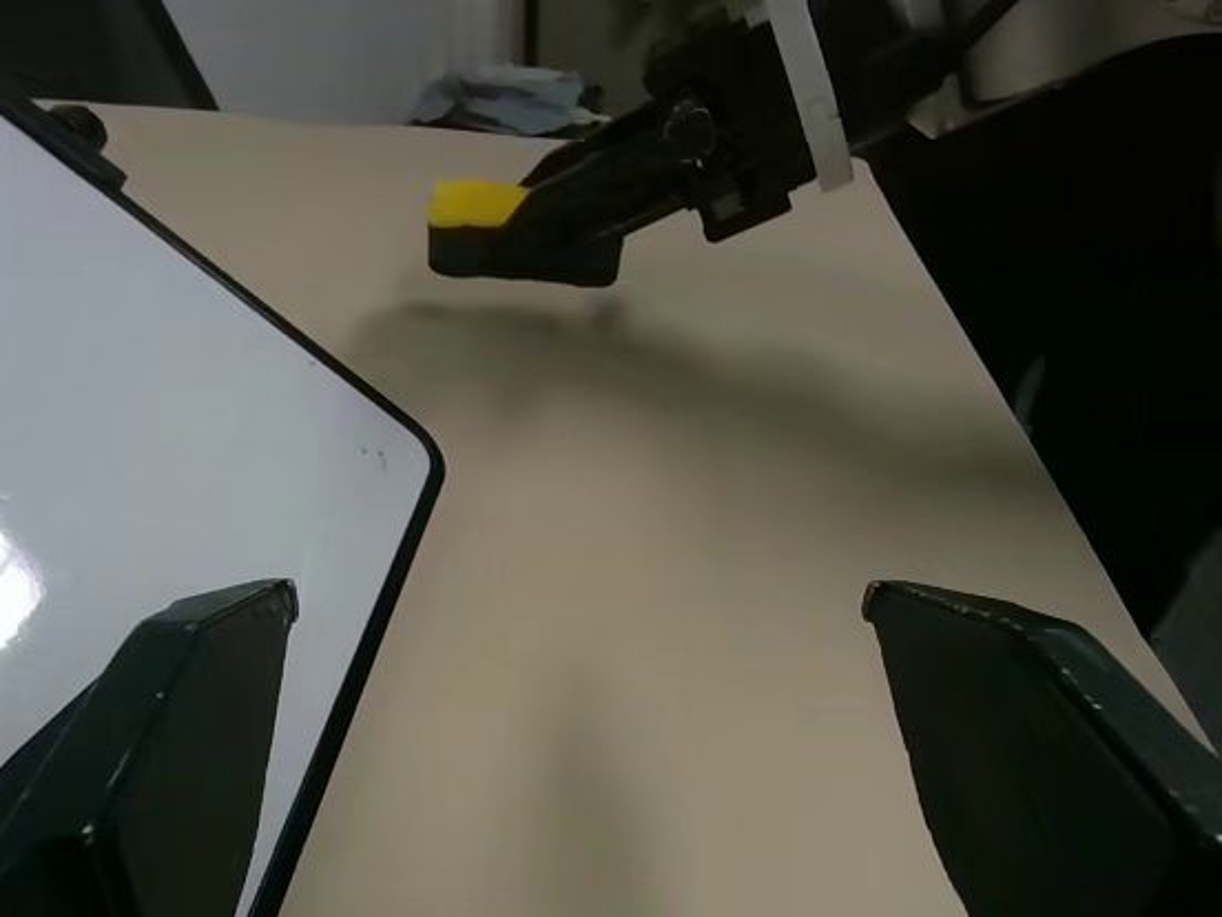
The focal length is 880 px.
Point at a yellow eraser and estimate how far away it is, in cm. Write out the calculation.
Pixel: (474, 207)
Opposite edges: (430, 202), (519, 202)
Size in pixels = 519 - 430 = 89 px
True size ~ 3.2 cm
Depth = focal length * true size / size in pixels = 880 * 3.2 / 89 = 31.6 cm
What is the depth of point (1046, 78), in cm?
23.2
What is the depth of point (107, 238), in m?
0.19
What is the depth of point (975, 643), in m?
0.08
